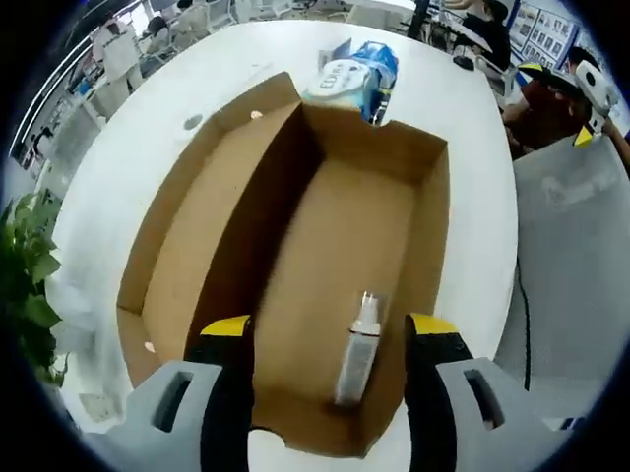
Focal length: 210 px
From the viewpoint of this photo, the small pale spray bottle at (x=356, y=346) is 16.2 cm away.
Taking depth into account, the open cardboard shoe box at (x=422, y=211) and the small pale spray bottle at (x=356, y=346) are 14.6 cm apart.
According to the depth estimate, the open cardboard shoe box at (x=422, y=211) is 19.8 cm from the camera.
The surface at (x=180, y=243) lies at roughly 17.7 cm from the camera.
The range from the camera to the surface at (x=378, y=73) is 26.7 cm.
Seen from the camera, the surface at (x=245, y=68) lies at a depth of 35.7 cm.
